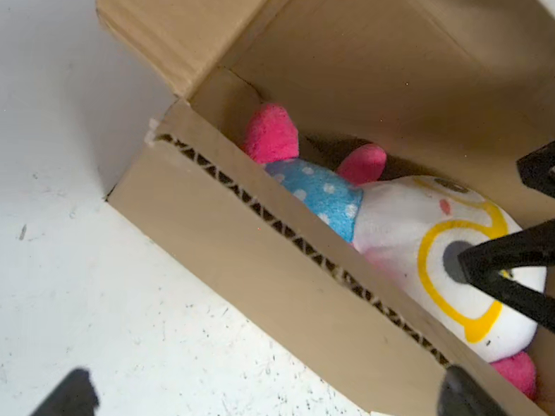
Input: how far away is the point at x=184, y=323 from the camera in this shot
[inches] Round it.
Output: 13 in.
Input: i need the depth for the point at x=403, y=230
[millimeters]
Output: 271 mm.
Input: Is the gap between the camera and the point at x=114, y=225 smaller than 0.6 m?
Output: Yes.
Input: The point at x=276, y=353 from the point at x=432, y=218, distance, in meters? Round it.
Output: 0.14 m.
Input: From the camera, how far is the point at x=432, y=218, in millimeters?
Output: 272 mm.
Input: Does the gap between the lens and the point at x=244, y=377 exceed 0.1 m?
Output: Yes.
